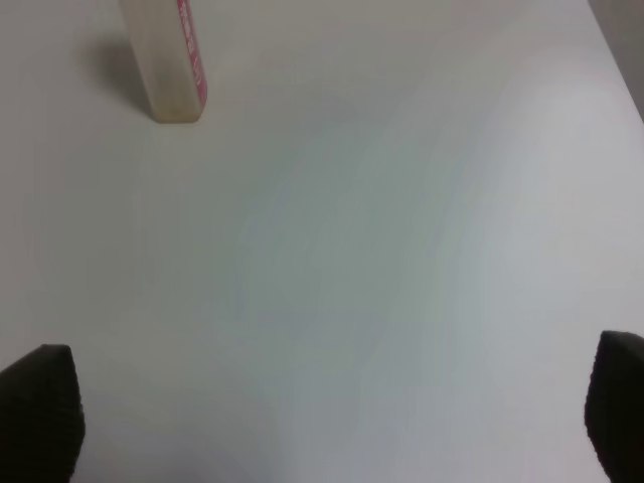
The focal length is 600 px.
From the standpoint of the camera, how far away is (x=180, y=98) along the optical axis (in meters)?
0.474

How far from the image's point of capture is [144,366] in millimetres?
361

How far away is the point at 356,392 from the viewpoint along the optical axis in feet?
1.147

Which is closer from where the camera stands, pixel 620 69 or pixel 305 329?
pixel 305 329

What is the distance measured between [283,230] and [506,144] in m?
0.193

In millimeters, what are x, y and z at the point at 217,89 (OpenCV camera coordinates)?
(-88, -134, 523)

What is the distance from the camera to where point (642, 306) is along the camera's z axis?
1.263 feet

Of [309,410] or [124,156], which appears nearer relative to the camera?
[309,410]

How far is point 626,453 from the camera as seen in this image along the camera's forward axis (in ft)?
0.358

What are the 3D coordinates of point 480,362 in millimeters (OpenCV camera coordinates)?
(95, 69, 361)

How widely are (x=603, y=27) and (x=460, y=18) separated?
0.438ft

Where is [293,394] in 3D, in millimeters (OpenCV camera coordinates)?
(-15, 86, 349)

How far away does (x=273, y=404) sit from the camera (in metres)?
0.346

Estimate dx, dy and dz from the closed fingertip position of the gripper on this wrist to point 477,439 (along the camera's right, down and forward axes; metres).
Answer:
(0.081, 0.075, 0.213)

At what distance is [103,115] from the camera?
0.501m

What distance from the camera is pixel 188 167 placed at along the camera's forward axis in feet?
1.526

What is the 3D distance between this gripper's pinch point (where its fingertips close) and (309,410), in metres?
0.232

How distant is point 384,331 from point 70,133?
0.985 ft

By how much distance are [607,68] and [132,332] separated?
0.454m

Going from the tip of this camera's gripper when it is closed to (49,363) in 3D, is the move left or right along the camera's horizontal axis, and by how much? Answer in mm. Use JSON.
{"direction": "left", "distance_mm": 52}

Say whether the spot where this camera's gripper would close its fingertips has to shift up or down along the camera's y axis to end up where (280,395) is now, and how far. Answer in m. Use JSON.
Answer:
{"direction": "down", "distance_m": 0.056}

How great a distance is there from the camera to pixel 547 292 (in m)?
0.392

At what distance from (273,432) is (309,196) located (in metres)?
0.178

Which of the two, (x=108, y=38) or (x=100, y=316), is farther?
(x=108, y=38)

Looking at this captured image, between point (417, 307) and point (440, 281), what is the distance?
0.027 meters
